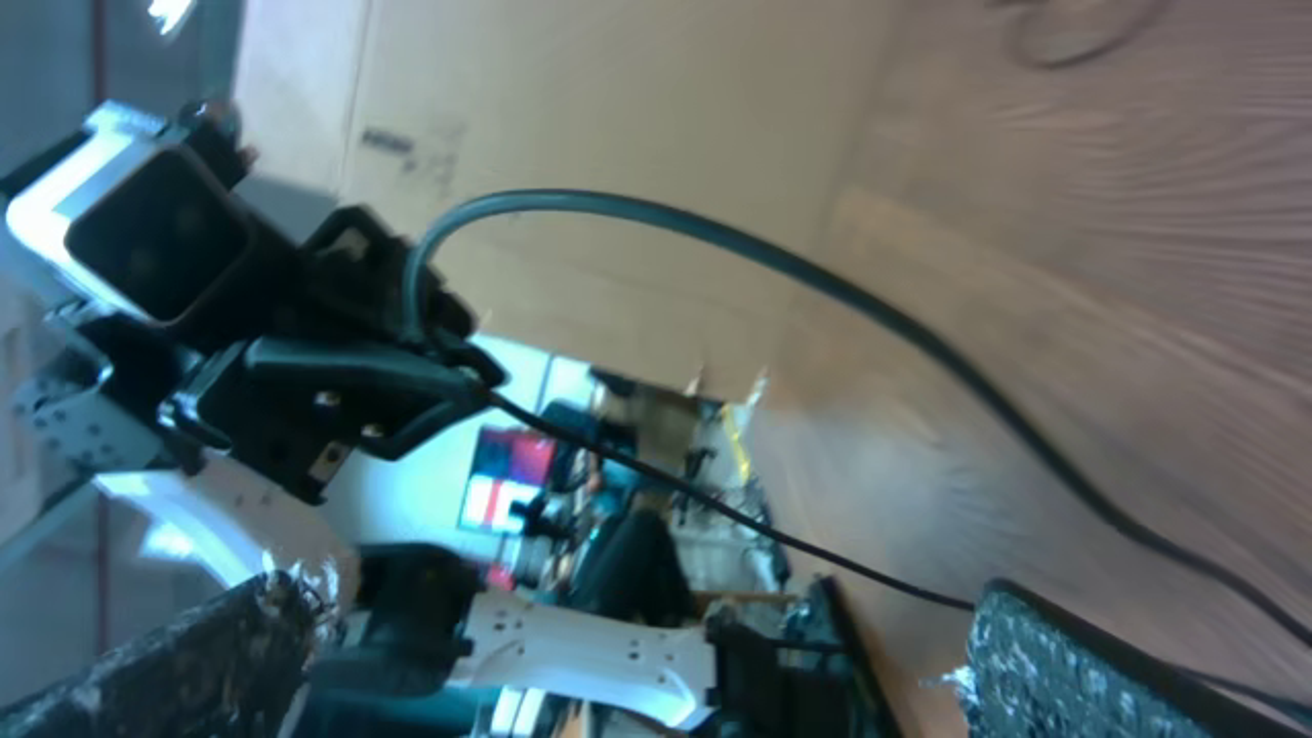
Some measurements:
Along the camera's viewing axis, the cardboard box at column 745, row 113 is 90.0 cm out.
